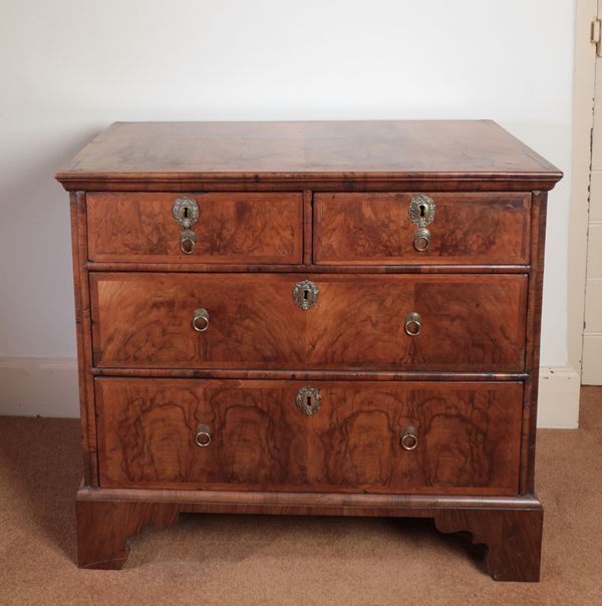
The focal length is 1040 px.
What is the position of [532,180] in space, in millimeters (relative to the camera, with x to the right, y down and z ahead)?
(489, -260, 2189)

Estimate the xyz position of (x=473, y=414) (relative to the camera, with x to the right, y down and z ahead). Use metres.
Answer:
(0.39, 0.25, 2.36)

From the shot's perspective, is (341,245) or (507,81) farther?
(507,81)

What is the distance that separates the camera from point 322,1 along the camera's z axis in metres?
2.89

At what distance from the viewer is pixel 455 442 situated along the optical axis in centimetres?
238

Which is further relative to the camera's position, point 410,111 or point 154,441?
point 410,111

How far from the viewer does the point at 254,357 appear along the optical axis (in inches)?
92.7

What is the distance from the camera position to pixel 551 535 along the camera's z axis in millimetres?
2609

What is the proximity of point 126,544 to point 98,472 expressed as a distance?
0.63ft

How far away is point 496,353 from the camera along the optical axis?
2.32m

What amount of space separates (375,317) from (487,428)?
0.37 metres

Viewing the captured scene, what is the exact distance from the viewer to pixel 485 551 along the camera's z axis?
2.47m

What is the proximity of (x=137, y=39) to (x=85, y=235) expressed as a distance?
0.90 metres

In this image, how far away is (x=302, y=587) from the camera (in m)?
2.39

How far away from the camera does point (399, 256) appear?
7.43 feet

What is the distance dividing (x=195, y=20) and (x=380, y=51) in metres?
0.53

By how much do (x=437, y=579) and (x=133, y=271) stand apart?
1003mm

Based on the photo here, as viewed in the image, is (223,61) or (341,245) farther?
(223,61)

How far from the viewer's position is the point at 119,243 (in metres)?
2.28

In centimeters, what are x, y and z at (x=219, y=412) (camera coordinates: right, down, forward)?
(-19, 25, 239)

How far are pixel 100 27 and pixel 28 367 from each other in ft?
3.51
